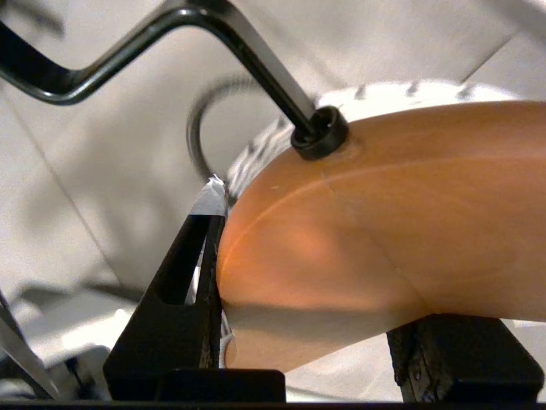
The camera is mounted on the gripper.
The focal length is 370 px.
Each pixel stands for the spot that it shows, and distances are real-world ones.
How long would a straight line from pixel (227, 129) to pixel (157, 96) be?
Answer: Roughly 20 cm
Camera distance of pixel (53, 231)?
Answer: Roughly 84 cm
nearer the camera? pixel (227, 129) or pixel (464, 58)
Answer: Pixel (464, 58)
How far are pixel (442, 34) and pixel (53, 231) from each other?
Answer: Roughly 89 cm
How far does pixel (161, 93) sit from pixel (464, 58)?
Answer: Roughly 60 cm
